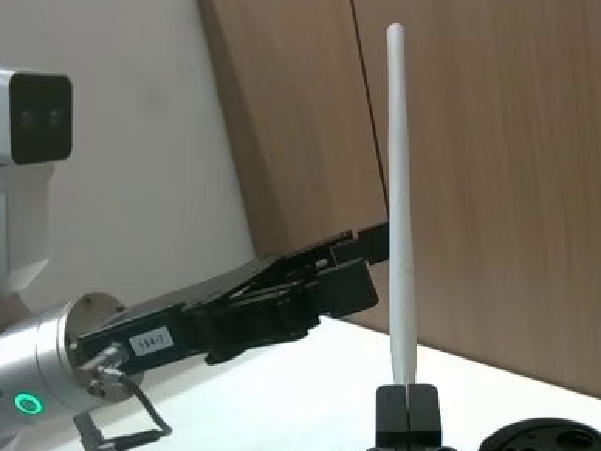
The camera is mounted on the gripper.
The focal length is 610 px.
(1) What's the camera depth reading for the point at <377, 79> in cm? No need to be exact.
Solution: 67
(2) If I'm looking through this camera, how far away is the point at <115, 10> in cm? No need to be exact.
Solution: 91
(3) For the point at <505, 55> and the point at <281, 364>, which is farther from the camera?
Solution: point at <281, 364>
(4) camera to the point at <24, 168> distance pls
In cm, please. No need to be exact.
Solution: 30
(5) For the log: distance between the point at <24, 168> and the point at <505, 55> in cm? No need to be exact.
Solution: 40
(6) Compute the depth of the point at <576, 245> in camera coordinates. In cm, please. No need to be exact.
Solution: 51
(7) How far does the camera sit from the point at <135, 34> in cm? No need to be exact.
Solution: 93
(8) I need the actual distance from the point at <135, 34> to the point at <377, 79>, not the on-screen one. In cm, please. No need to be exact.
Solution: 43
